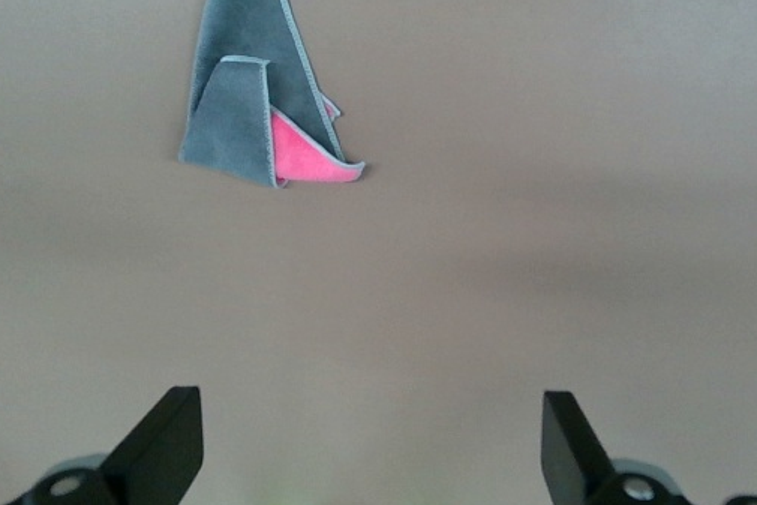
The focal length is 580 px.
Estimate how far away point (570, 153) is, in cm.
58.2
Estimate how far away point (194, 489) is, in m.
0.670
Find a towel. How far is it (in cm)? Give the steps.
Pixel: (260, 117)
Endpoints: (204, 9), (282, 185)
Apparent size = sqrt((282 - 204)**2 + (185 - 9)**2) = 193 px
True size ~ 17.7 cm
Depth = focal length * true size / apparent size = 580 * 17.7 / 193 = 53.2 cm
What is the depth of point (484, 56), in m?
0.554
